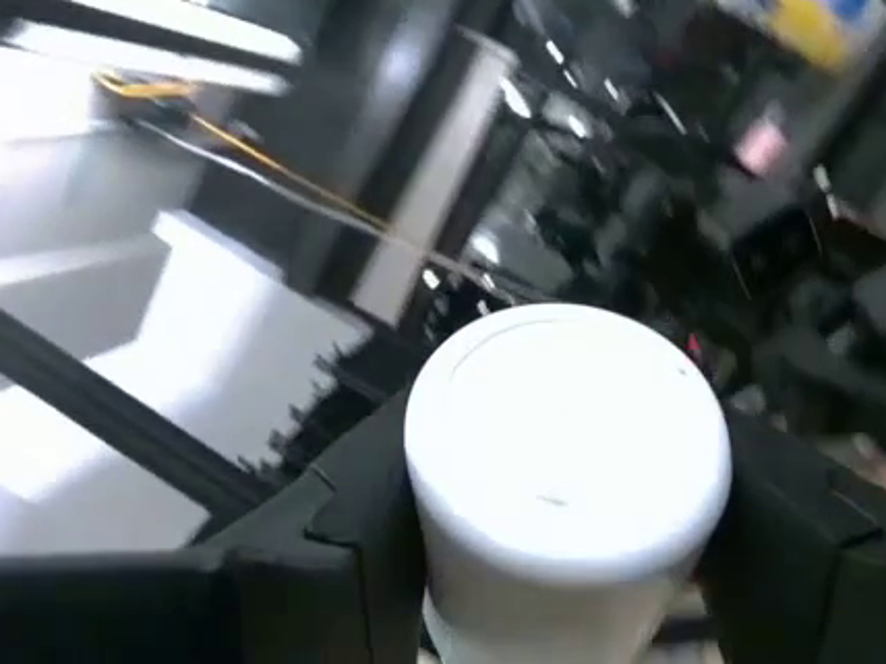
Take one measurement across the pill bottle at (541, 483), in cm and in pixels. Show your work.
Real size ≈ 3.6 cm
Endpoints: (412, 483), (729, 483)
Size in pixels = 729 − 412 = 317 px
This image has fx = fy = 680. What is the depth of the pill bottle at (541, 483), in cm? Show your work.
Distance from the camera = focal length × real size ÷ size in pixels = 680 × 3.6 ÷ 317 = 7.7 cm
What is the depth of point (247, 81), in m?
2.605
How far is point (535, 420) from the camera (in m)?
0.080
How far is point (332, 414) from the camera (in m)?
3.170
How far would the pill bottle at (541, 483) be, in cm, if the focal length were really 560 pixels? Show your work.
Distance from the camera = focal length × real size ÷ size in pixels = 560 × 3.6 ÷ 317 = 6.4 cm
